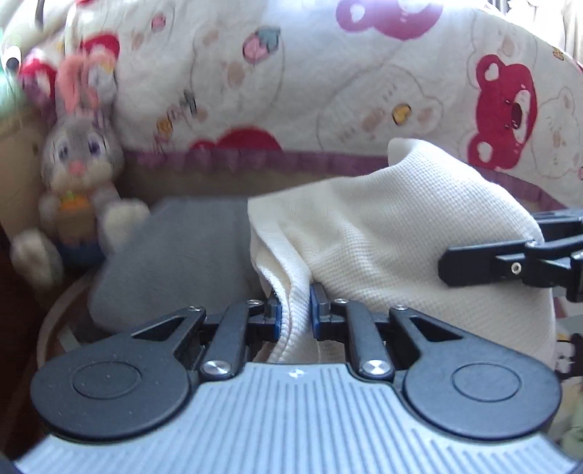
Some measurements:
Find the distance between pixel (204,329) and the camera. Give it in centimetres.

Depth: 8.8 cm.

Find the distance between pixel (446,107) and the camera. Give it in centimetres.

Depth: 39.0 cm.

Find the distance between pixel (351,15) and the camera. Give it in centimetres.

Depth: 34.0 cm.

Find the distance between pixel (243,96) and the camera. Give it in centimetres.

Depth: 43.5 cm.

